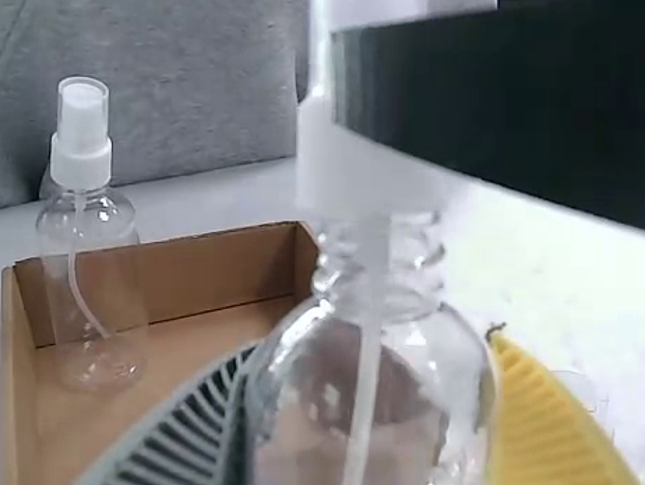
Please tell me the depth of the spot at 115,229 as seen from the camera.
About 33.5 cm.
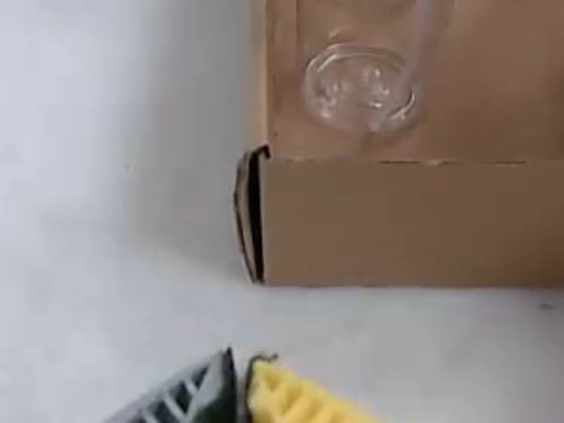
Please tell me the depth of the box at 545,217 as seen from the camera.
About 19.6 cm.
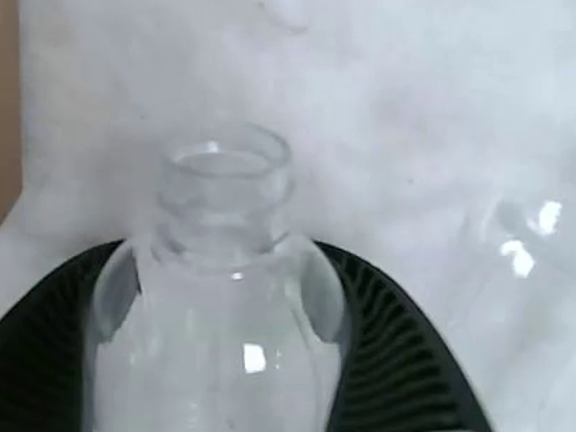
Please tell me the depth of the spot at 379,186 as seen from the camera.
About 12.6 cm.
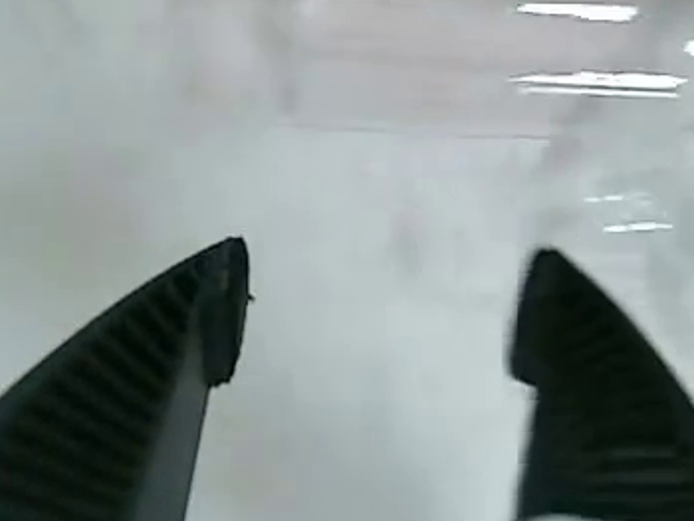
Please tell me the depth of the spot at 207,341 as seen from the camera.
About 12.5 cm.
